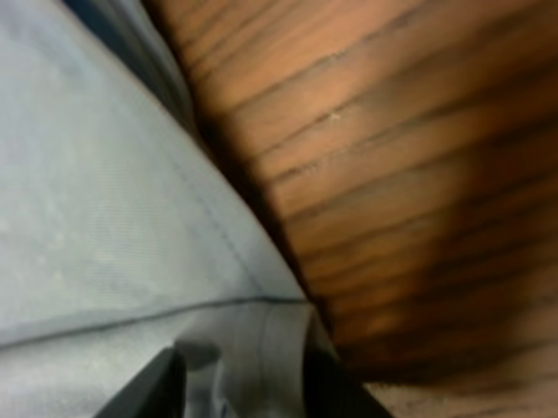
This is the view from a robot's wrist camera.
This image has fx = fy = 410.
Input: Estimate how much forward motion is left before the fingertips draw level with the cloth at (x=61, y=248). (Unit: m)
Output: 0.026 metres
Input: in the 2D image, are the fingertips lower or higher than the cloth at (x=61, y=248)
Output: lower
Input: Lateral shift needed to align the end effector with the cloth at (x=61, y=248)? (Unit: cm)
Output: 5.0 centimetres to the left
